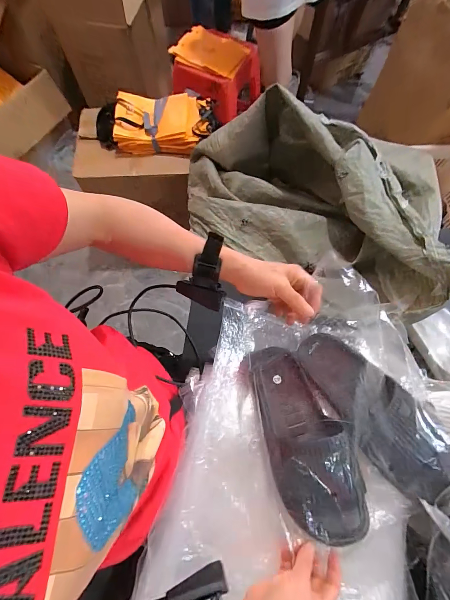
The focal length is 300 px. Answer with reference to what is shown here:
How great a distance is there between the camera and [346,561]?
1.242 feet

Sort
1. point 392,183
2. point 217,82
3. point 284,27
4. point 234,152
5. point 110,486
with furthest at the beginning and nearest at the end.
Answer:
point 217,82
point 284,27
point 234,152
point 392,183
point 110,486

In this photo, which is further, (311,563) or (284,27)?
(284,27)

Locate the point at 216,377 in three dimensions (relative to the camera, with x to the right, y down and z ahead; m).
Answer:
(-0.014, 0.123, 0.460)

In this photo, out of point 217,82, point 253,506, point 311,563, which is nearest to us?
point 311,563

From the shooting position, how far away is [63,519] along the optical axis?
171 millimetres

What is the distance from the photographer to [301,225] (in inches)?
23.39

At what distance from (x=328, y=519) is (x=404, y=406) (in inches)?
7.11

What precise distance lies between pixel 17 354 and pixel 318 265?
0.53 meters

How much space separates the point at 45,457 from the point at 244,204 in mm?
551

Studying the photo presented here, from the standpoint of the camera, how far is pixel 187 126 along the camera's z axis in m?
1.11

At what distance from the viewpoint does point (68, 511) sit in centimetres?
17.3

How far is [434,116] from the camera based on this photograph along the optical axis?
1.15 meters

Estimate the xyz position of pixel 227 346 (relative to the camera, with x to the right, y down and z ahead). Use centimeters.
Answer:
(0.4, 7.7, 48.7)

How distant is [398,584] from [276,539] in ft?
0.52

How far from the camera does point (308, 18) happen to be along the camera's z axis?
134.3 centimetres

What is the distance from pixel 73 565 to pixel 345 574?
1.226 feet

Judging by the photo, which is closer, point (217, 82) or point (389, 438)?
point (389, 438)

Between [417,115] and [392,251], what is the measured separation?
3.428 feet

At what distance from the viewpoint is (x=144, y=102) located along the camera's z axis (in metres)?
1.13

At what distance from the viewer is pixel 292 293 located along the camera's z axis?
38.2cm

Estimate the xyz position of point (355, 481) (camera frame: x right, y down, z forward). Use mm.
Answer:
(169, 236, 380)

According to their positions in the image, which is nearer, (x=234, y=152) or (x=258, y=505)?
(x=258, y=505)
